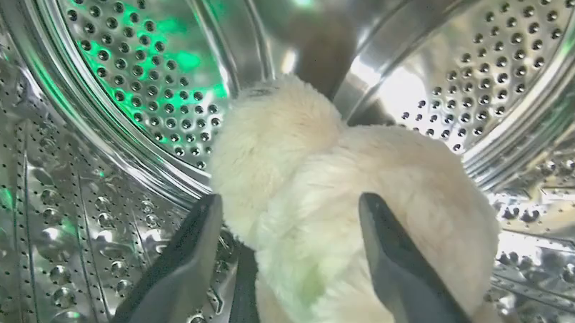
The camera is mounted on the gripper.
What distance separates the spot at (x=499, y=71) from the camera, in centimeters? ~34.3 centimeters
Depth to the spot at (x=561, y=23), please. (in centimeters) ~31.6 centimeters
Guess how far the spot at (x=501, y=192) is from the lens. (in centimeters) ~33.2 centimeters
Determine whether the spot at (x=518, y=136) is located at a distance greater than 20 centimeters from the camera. yes
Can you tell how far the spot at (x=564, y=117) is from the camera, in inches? ~12.4 inches
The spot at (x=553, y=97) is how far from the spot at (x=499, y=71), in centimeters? ~5.7 centimeters
